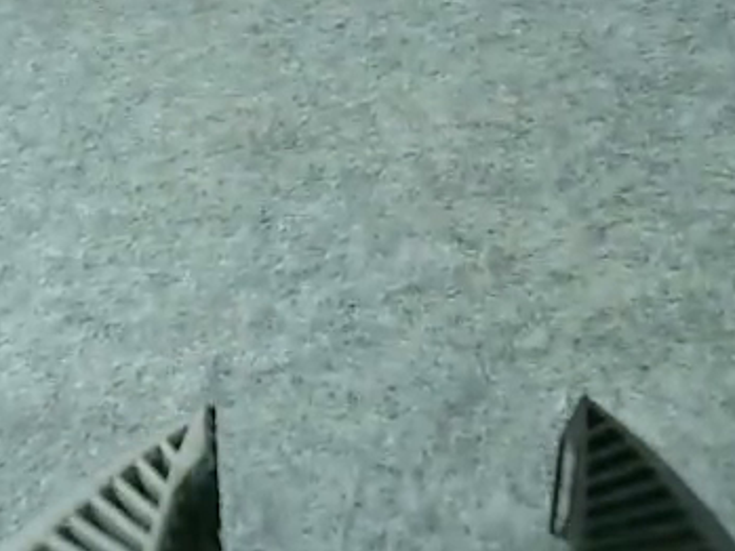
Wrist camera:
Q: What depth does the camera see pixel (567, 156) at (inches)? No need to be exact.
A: 11 in
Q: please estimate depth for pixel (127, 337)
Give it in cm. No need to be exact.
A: 28 cm
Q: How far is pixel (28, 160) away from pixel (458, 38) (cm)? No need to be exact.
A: 17 cm
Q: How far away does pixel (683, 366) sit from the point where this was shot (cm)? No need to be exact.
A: 23 cm
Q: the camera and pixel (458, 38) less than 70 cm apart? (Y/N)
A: Y
